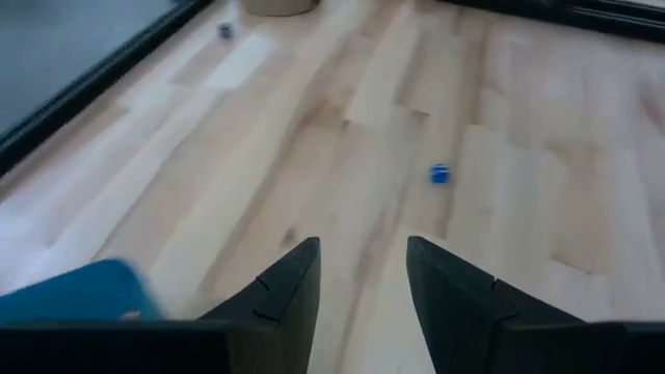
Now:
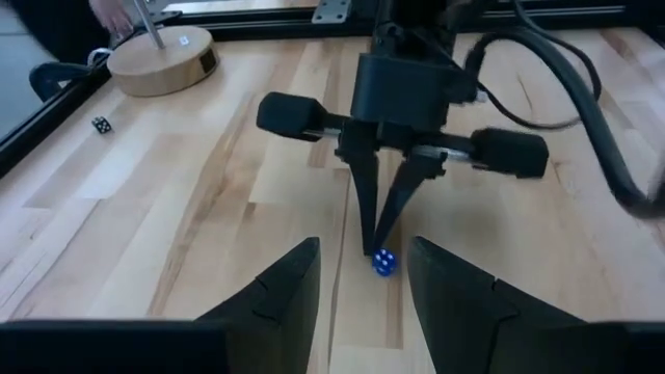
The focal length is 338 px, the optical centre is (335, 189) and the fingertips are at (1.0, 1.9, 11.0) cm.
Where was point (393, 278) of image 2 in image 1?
[445, 186]
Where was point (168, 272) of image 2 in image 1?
[275, 166]
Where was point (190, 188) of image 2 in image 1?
[297, 98]
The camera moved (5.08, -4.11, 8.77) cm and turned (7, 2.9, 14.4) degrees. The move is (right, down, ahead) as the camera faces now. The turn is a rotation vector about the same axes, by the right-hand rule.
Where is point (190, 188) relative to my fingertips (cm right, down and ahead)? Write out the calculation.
Same point in image 1: (297, 98)
Lens distortion: small
Corrected for the turn = (297, 98) rotated by (-7, -2.9, -14.4) degrees = (265, 154)
Parallax in x = 265 - 190 = 75 px
Pixels from centre = 265 - 335 = -70 px
Depth = (focal length * move right - pixels from centre * move ahead) / parallax = (338 * 5.08 - (-70) * 8.77) / 75 = (1717.04 - (-613.9)) / 75 = 2330.94 / 75 = 31.1 cm
Right of the camera = (x - centre x) * depth / focal length = (190 - 335) * 31.1 / 338 = -13.3 cm
Down from the camera = (y - centre y) * depth / focal length = (188 - 189) * 31.1 / 338 = -0.1 cm
Offset = (right, down, depth) - fingertips = (-13.3, -0.1, 31.1) - (1.0, 1.9, 11.0) = (-14.3, -2.0, 20.1) cm
Between the fingers? no
